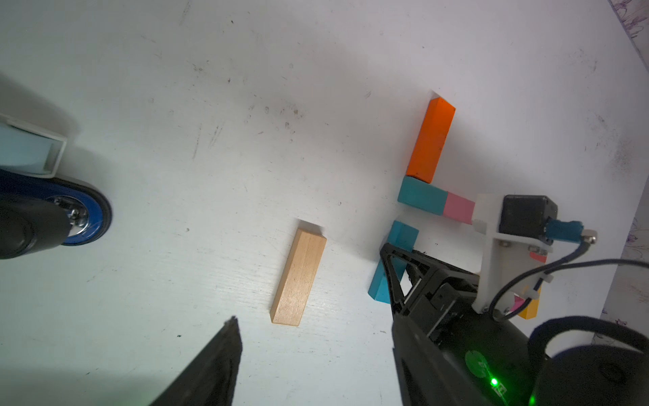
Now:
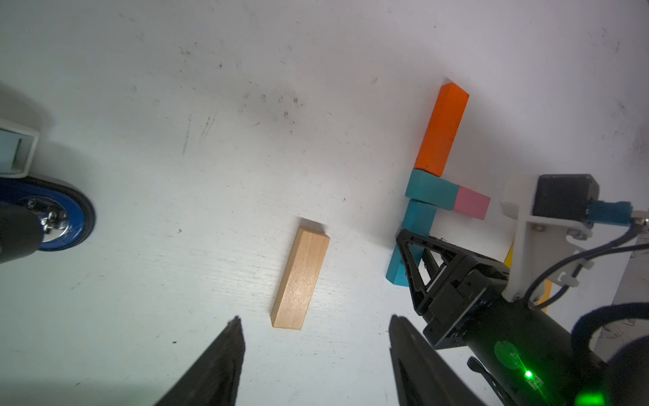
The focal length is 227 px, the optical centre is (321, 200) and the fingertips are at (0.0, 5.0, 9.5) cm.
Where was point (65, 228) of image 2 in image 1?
[85, 225]
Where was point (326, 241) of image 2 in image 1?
[323, 242]
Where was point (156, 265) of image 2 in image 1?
[165, 262]
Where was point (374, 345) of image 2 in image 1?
[369, 345]
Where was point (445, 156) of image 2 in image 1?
[434, 164]
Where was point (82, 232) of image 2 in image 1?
[100, 229]
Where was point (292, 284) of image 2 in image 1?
[290, 282]
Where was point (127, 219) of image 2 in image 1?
[140, 218]
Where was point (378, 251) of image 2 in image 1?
[372, 252]
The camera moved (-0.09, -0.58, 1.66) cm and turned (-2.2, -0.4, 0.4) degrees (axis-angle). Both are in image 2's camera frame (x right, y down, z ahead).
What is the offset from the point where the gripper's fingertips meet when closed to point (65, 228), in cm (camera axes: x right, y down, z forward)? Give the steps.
Match in image 1: (85, 225)
Lens distortion: small
Without the rotation = (85, 225) rotated by (2.2, 0.4, -0.4) degrees = (89, 218)
Disparity in x = 89 - 65 = 24 px
Pixels from centre = 89 - 321 = -232 px
Depth = (focal length × move right - pixels from centre × move ahead) / disparity = (227 × (-0.09) - (-232) × 1.66) / 24 = (-20.43 - (-385.12)) / 24 = 364.69 / 24 = 15.2 cm
Right of the camera = (x - centre x) × depth / focal length = (65 - 321) × 15.2 / 227 = -17.1 cm
Down from the camera = (y - centre y) × depth / focal length = (228 - 200) × 15.2 / 227 = 1.9 cm
Offset = (right, down, depth) - fingertips = (-17.1, 1.9, 15.2) - (0.0, 5.0, 9.5) = (-17.1, -3.1, 5.7) cm
Is that point where the fingertips would close? no
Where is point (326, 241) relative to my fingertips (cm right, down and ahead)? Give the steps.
Match in image 1: (323, 242)
Lens distortion: small
Without the rotation = (323, 242) rotated by (2.2, 0.4, -0.4) degrees = (325, 233)
Disparity in y = 233 - 241 = -8 px, too small to triangulate
Depth by eye ≈ 21.1 cm
Right of the camera ≈ 0.5 cm
Down from the camera ≈ 3.6 cm
Offset = (right, down, depth) - fingertips = (0.5, 3.6, 21.1) - (0.0, 5.0, 9.5) = (0.5, -1.4, 11.6) cm
Is that point where the fingertips would close? no
